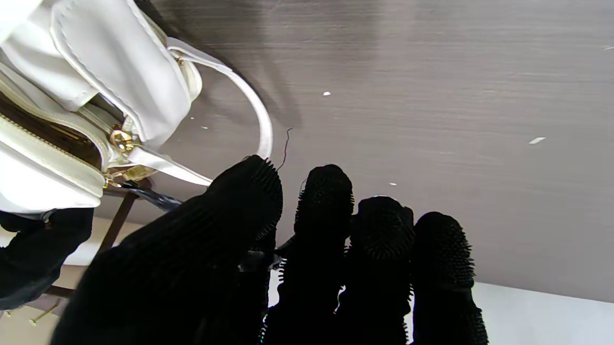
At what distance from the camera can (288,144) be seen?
0.865ft

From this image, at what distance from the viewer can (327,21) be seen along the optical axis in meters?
0.158

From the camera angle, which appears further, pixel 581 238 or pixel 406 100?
pixel 581 238

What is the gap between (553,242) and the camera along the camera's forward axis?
1.106 ft

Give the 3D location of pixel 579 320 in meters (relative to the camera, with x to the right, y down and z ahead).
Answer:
(0.451, 0.245, 0.491)

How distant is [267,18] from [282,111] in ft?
0.245

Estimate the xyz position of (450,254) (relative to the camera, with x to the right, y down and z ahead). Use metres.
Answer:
(0.049, 0.028, 0.101)

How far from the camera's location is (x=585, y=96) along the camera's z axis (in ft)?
0.562

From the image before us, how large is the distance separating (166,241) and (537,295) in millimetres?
654

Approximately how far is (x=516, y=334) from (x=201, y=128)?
0.581 metres

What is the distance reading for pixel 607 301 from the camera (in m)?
0.494

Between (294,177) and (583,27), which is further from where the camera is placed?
(294,177)

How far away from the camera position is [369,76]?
0.184m

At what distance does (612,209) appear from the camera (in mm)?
261

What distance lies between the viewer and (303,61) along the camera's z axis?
0.600 feet

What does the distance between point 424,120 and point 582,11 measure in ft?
0.293

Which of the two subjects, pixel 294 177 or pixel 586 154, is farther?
pixel 294 177

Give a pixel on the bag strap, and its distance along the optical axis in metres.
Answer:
[256,103], 0.218 metres
